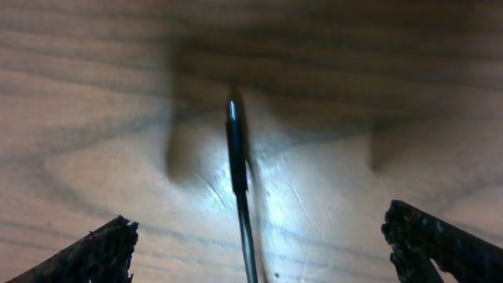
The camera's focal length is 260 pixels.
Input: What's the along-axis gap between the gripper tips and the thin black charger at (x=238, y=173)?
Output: about 1.0in
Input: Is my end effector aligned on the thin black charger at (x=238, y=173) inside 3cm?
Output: yes
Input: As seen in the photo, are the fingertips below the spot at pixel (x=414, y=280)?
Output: no
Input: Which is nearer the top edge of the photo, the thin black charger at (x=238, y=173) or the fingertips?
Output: the thin black charger at (x=238, y=173)
